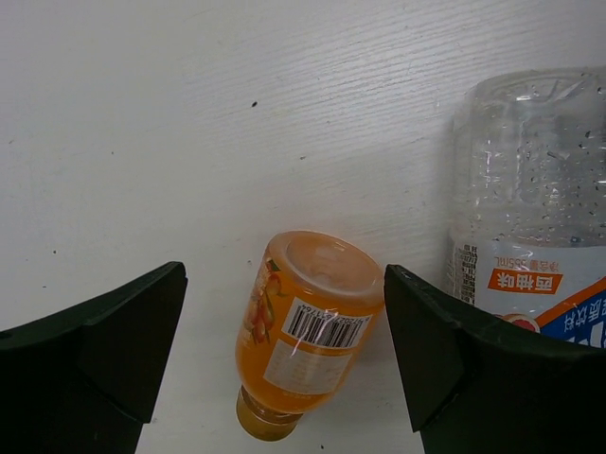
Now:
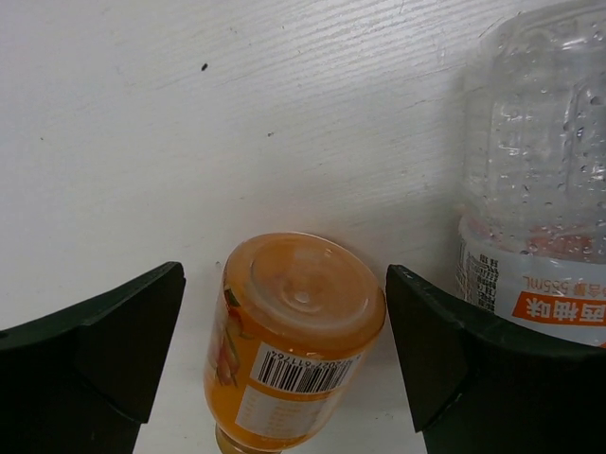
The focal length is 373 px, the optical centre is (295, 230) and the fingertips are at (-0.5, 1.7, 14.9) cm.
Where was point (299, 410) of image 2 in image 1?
[318, 363]
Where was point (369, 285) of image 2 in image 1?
[375, 271]
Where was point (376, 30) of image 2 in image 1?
[388, 85]
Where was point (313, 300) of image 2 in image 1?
[332, 279]
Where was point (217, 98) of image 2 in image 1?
[262, 128]
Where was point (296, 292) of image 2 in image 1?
[319, 273]
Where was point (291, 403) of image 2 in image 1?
[312, 356]
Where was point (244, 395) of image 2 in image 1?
[274, 349]
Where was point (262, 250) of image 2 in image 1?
[295, 239]
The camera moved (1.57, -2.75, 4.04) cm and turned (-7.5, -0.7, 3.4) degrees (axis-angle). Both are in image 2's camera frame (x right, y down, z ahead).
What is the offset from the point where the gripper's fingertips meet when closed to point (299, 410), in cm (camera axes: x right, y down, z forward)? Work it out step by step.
In image 1: (318, 363)
Lens distortion: small
Without the rotation = (318, 363) rotated by (7.5, 0.7, -3.4) degrees = (328, 309)
Shift in y = 309 - 410 = -101 px
Pixels from centre = 309 - 230 = 79 px
Depth = (focal length · move down - pixels from centre · move ahead) / shift = (373 · (-2.75) - 79 · 4.04) / (-101) = (-1025.75 - 319.16) / (-101) = -1344.91 / (-101) = 13.3 cm
Right of the camera = (x - centre x) · depth / focal length = (299 - 295) · 13.3 / 373 = 0.1 cm
Down from the camera = (y - centre y) · depth / focal length = (410 - 230) · 13.3 / 373 = 6.4 cm
Offset = (right, down, depth) - fingertips = (0.1, 6.4, 13.3) - (-0.5, 1.7, 14.9) = (0.6, 4.7, -1.6) cm
Would closing now pinch that exact spot? no
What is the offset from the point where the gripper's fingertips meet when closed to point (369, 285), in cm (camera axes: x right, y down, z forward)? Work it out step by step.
In image 1: (375, 271)
Lens distortion: small
Without the rotation = (375, 271) rotated by (7.5, 0.7, -3.4) degrees = (380, 217)
Shift in y = 217 - 285 = -68 px
Pixels from centre = 217 - 230 = -13 px
Depth = (focal length · move down - pixels from centre · move ahead) / shift = (373 · (-2.75) - (-13) · 4.04) / (-68) = (-1025.75 - (-52.52)) / (-68) = -973.23 / (-68) = 14.3 cm
Right of the camera = (x - centre x) · depth / focal length = (369 - 295) · 14.3 / 373 = 2.8 cm
Down from the camera = (y - centre y) · depth / focal length = (285 - 230) · 14.3 / 373 = 2.1 cm
Offset = (right, down, depth) - fingertips = (2.8, 2.1, 14.3) - (-0.5, 1.7, 14.9) = (3.3, 0.4, -0.6) cm
Would closing now pinch that exact spot? maybe
